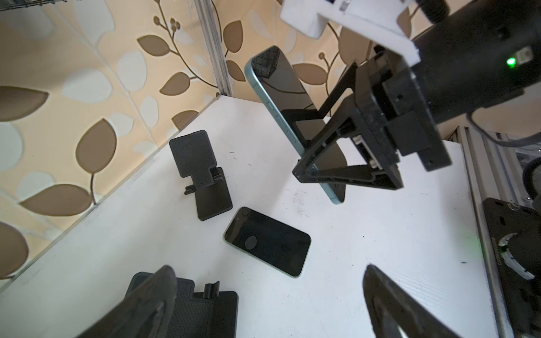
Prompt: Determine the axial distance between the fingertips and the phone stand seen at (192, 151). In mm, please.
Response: About 262 millimeters along the axis.

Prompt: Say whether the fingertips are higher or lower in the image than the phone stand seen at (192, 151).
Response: The fingertips are lower in the image.

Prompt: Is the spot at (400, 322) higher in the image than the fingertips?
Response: No.

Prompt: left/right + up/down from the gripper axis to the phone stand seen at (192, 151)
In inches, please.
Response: It's 5.4 inches left and 1.7 inches down.

